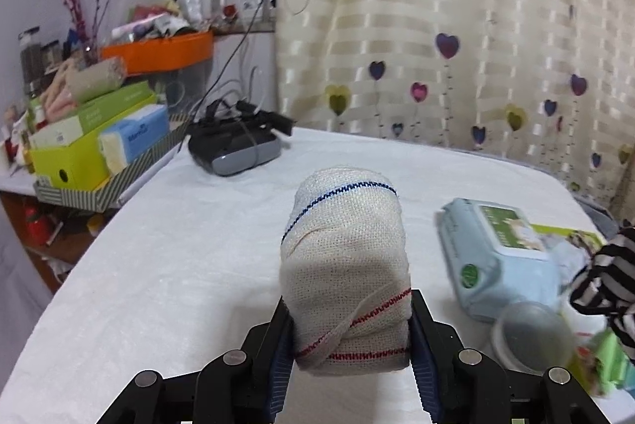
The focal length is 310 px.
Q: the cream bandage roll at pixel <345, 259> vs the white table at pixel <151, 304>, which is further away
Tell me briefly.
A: It would be the white table.
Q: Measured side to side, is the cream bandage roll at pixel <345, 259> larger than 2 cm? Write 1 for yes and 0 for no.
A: 1
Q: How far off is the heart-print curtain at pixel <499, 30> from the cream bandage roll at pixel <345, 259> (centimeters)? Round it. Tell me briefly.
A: Straight line: 72 cm.
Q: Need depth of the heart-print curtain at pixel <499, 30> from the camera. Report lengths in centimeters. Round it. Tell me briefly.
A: Roughly 54 cm.
